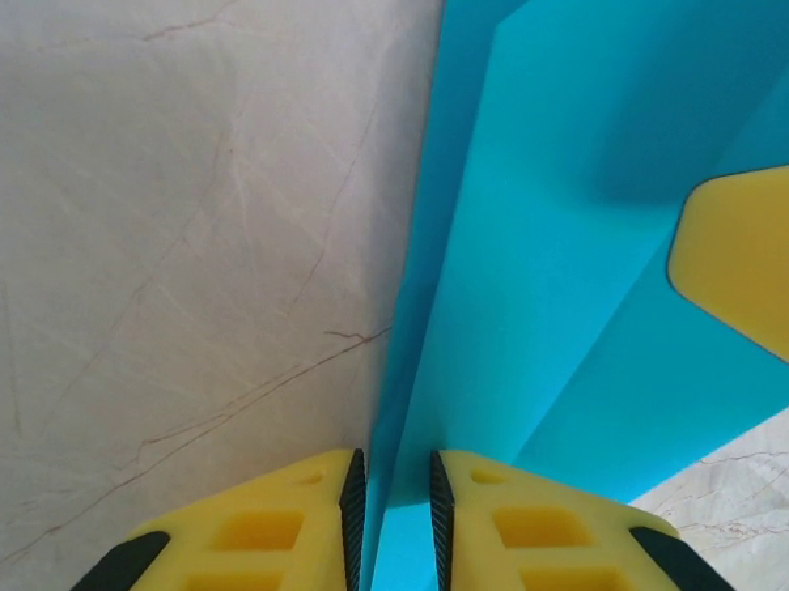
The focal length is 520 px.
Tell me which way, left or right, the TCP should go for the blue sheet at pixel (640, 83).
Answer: My answer: right.
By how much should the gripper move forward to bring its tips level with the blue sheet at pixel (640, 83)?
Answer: About 3 centimetres along the axis.
